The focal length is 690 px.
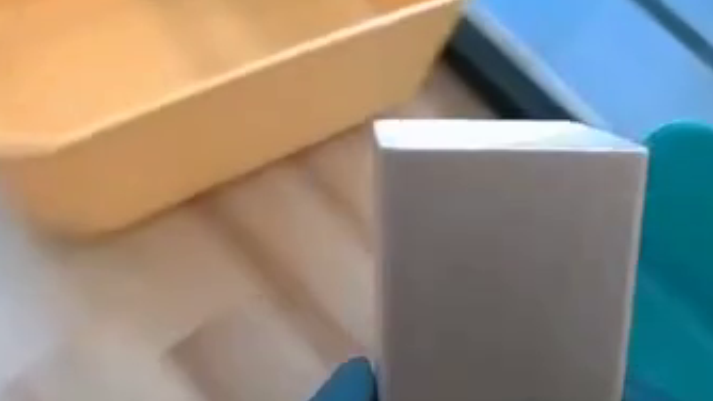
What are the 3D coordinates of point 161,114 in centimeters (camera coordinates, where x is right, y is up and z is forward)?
(-5.8, 2.5, 21.7)

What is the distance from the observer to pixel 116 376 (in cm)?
24.6

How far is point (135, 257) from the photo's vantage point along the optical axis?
0.272 meters

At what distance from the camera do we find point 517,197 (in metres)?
0.077

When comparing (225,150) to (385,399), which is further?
(225,150)

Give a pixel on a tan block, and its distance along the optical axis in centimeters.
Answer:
(502,346), 8.0 centimeters

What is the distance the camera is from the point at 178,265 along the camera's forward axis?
0.893 ft

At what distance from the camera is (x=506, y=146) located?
7.8 cm

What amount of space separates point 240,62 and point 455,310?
266 mm

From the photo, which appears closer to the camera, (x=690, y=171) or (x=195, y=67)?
(x=690, y=171)

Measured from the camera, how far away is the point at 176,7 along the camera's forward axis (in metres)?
0.340

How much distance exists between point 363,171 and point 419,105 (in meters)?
0.046

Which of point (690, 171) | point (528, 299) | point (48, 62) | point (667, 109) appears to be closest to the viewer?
point (528, 299)

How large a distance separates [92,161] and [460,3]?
5.48 inches

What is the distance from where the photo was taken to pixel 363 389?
9.2cm

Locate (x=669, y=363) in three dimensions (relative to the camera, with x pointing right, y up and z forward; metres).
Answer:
(0.129, -0.067, 0.270)

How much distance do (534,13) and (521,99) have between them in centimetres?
141.3

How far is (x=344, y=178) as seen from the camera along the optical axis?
0.995 feet
